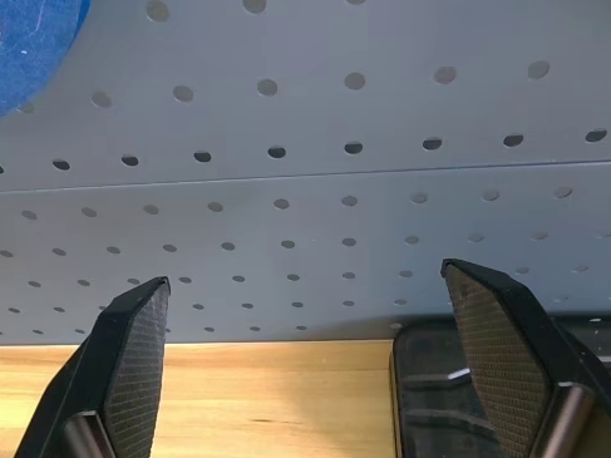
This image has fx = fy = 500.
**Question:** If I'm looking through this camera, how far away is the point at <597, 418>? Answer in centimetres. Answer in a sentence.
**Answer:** Its depth is about 7.6 centimetres.

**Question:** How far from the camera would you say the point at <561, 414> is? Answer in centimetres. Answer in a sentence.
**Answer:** It's 8.0 centimetres away.

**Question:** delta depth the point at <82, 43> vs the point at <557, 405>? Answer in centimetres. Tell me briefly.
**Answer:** Around 9.5 centimetres deeper.

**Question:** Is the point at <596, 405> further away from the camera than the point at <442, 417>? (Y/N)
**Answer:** N.

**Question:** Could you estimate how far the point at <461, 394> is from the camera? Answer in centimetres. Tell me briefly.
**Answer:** Estimated at 26.1 centimetres.

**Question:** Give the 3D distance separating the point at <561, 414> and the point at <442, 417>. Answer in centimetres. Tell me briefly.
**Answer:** Roughly 19.0 centimetres in a straight line.

